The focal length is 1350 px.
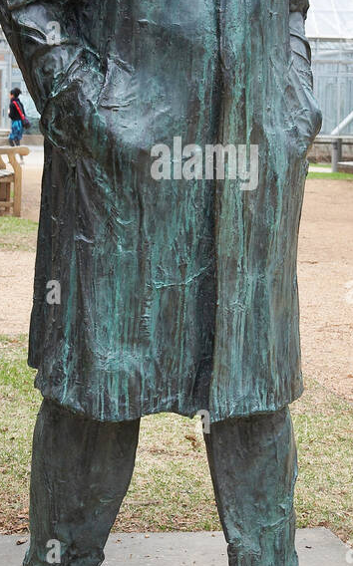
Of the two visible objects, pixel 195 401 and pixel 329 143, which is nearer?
pixel 195 401

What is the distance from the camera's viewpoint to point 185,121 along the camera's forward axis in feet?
9.56

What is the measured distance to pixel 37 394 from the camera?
6.46 m

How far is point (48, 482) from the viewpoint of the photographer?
3.15m

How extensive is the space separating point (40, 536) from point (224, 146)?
1020mm

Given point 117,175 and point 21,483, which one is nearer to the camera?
point 117,175

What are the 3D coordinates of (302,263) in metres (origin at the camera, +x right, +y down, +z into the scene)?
(1.15, -0.18, 12.28)

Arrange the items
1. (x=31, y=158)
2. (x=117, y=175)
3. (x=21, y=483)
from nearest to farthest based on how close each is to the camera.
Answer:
1. (x=117, y=175)
2. (x=21, y=483)
3. (x=31, y=158)

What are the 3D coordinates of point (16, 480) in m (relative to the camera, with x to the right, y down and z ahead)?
(-0.60, 0.74, 5.12)

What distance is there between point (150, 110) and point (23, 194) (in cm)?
1670

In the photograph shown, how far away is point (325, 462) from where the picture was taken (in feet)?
18.0

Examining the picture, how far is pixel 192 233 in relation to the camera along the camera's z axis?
2.95m

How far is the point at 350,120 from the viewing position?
34518 mm

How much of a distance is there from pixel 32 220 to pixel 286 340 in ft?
40.6

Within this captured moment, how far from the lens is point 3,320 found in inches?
338

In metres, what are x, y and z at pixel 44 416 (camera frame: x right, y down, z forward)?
(-0.30, 0.31, 3.14)

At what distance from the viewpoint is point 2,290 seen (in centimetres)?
987

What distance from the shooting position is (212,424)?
310cm

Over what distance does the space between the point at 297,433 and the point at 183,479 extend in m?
0.89

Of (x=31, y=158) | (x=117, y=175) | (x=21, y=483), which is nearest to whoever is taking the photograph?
(x=117, y=175)

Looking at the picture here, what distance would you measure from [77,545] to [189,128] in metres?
1.02

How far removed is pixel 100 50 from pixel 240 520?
113cm

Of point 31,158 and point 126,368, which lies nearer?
point 126,368
